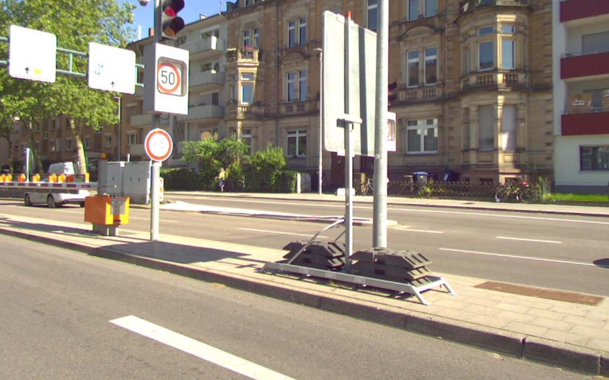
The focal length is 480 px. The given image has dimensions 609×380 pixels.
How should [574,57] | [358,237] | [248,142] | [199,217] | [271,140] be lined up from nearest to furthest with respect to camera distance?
[358,237] < [199,217] < [574,57] < [271,140] < [248,142]

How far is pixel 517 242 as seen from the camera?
11513mm

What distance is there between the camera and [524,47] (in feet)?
80.0

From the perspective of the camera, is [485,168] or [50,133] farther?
[50,133]

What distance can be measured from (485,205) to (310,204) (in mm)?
8536

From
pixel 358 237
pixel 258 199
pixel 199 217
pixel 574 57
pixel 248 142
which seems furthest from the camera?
pixel 248 142

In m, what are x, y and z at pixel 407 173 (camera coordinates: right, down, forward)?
(6.14, -0.98, 29.21)

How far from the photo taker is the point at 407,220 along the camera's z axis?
1735 cm

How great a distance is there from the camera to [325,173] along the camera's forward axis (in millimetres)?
33308

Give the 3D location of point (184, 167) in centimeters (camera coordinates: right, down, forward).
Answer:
(-1078, -196, 4308)

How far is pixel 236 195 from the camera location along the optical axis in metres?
32.3

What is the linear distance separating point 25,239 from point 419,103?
23.0 meters

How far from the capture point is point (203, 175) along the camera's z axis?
36.3 m

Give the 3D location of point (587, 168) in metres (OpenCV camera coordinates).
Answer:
(13.62, -1.04, 23.68)

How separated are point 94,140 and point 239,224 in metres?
45.5

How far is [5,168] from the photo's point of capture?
6807 centimetres

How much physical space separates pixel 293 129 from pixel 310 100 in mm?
2564

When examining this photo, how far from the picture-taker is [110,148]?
52.2m

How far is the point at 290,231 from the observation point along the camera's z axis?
1357 cm

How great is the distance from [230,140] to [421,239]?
1049 inches

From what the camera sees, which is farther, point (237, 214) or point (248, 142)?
point (248, 142)

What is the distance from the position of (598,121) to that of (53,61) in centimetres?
2449

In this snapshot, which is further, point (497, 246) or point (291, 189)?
point (291, 189)
